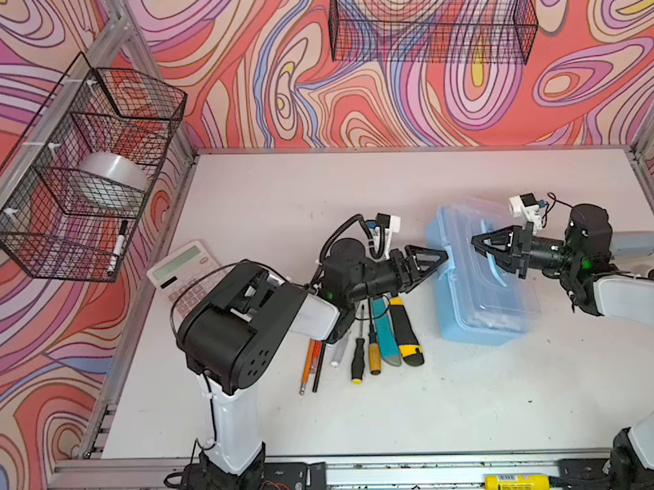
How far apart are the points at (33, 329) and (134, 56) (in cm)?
58.3
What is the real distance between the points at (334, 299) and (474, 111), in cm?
64.6
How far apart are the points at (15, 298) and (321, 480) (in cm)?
54.0
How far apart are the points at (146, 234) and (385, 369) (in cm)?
62.8
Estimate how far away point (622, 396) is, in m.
0.82
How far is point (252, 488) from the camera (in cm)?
66.6
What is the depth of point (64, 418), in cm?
78.8
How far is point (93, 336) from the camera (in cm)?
87.4
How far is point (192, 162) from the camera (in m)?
1.25
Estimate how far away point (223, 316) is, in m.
0.53
